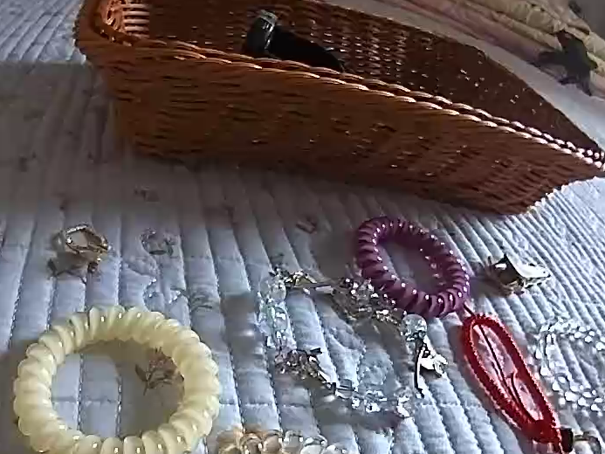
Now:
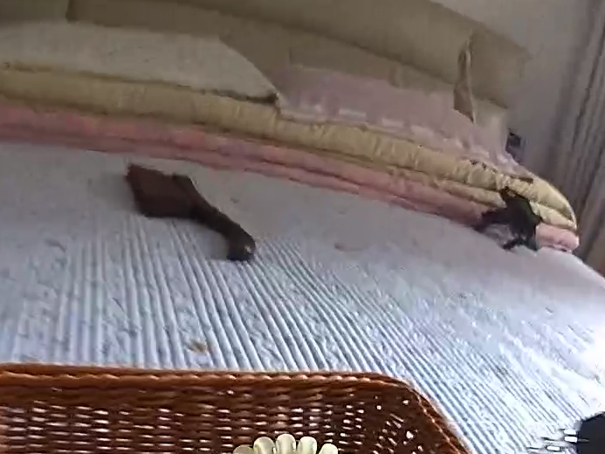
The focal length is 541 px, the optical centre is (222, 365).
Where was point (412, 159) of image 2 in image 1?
out of view
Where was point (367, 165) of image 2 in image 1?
out of view
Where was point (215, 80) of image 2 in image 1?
out of view
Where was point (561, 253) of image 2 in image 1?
out of view
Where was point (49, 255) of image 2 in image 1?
out of view
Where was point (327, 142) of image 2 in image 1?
out of view
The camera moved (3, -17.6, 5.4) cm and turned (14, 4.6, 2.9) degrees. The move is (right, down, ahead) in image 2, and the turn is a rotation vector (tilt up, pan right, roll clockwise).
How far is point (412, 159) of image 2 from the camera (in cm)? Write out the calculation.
In image 1: out of view, so can't triangulate
Depth ≈ 114.4 cm
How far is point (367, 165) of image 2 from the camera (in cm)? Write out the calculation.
In image 1: out of view, so can't triangulate
Depth ≈ 112.5 cm
